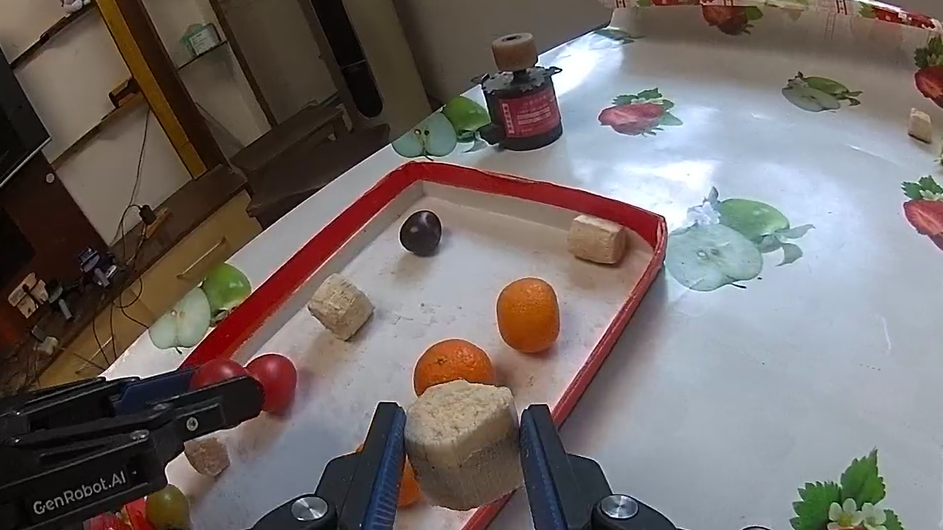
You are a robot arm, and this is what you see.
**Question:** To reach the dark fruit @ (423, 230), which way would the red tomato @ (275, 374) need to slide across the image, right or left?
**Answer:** right

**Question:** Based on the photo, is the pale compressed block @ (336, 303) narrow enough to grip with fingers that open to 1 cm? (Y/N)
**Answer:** N

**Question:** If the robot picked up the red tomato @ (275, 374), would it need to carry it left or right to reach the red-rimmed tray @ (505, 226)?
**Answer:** right

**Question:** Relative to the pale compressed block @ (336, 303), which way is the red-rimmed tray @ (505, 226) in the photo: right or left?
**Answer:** right

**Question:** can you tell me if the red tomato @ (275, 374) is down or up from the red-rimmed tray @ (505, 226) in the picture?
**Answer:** down

